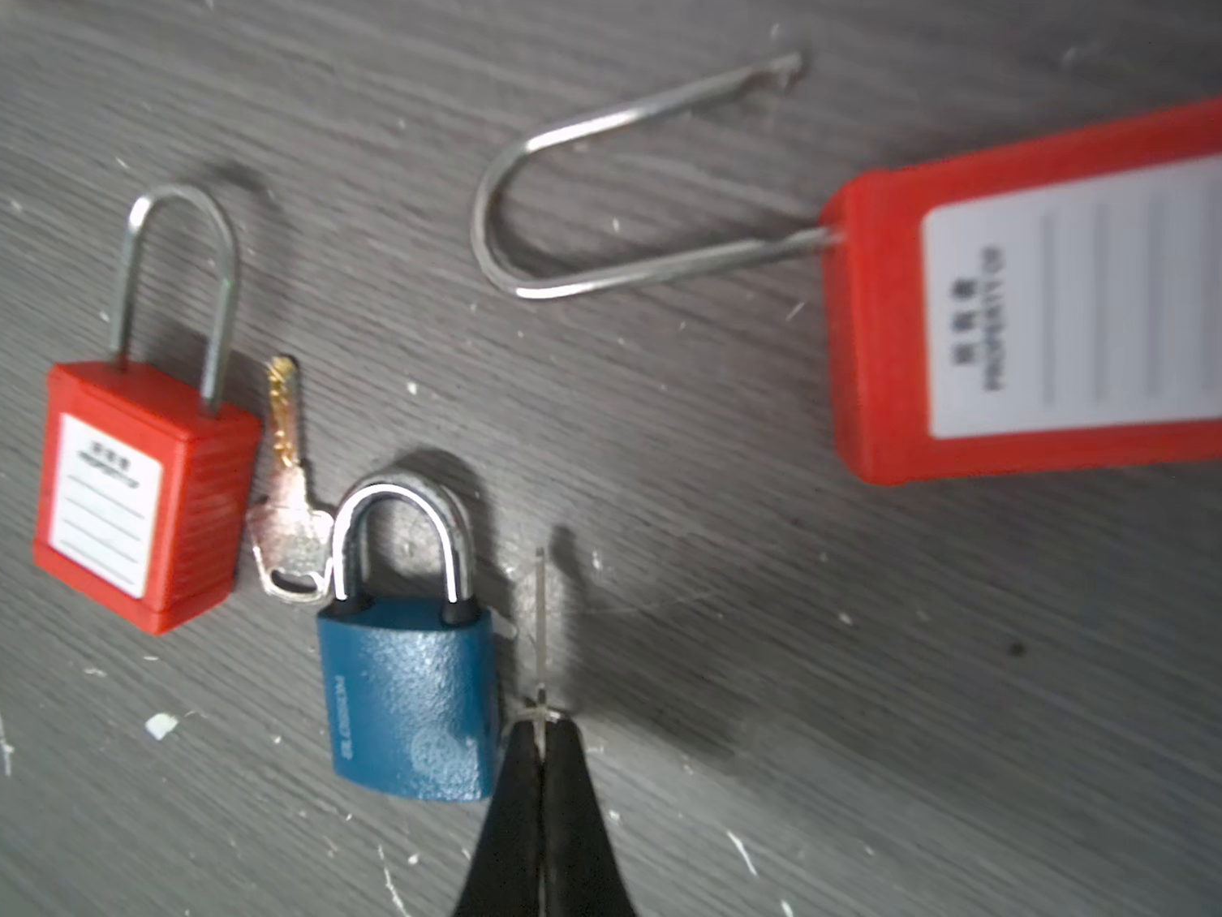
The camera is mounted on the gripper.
Measure the width of the small blue padlock at 407,651 from the image. Measure in centimetres.
Approximately 3.6 cm.
How long is the small blue padlock at 407,651, as best you can tell? Measure in centimetres.
I make the small blue padlock at 407,651 about 6.3 cm.
How far away from the viewer does the silver key sit? Measure in centimetres.
Roughly 12.6 cm.
